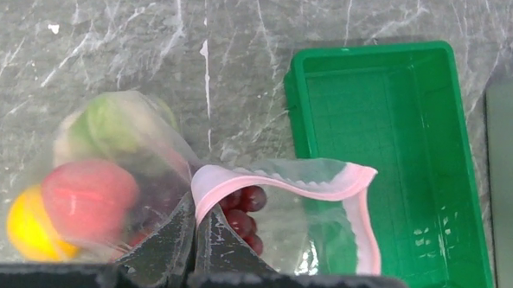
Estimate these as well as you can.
> What does the food at (90,192) measure across? Answer in m.
0.072
